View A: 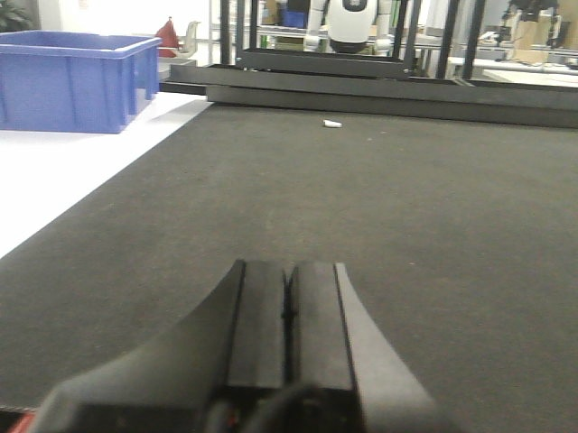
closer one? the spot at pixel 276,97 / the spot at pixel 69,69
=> the spot at pixel 69,69
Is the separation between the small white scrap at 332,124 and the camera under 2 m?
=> yep
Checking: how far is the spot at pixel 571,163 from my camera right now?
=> ~0.772 m
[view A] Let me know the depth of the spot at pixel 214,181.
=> ~0.594 m
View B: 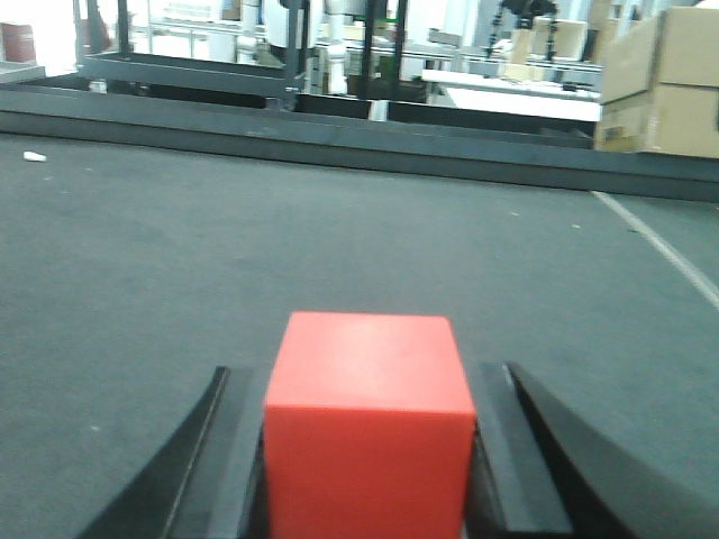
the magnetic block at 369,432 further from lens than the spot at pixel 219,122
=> nope
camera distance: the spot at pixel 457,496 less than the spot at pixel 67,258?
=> yep
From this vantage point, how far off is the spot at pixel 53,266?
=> ~0.611 m
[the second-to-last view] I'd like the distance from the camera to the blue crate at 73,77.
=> ~0.847 m
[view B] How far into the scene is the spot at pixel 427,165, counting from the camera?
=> ~1.072 m
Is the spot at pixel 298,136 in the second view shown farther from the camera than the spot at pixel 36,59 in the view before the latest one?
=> yep
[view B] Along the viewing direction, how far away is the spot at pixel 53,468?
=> ~0.363 m
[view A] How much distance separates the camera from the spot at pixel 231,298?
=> ~0.098 m
